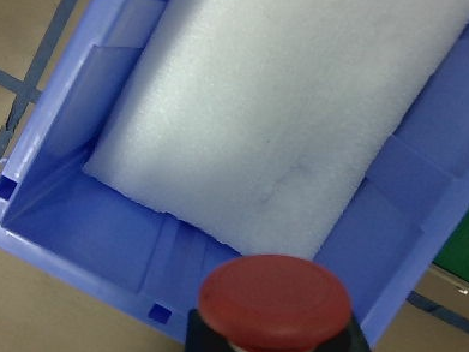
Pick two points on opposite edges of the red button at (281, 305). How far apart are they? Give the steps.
Physical size ≈ 4.1 cm
Opposite edges: (199, 305), (350, 305)
Size in pixels = 350 - 199 = 151 px
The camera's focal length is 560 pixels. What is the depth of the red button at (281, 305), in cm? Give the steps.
Distance from the camera = focal length · physical size / size in pixels = 560 · 4.1 / 151 = 15.2 cm
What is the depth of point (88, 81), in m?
0.265
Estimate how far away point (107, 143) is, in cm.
33.2
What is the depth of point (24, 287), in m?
0.437
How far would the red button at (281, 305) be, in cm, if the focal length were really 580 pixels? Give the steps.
Distance from the camera = focal length · physical size / size in pixels = 580 · 4.1 / 151 = 15.7 cm
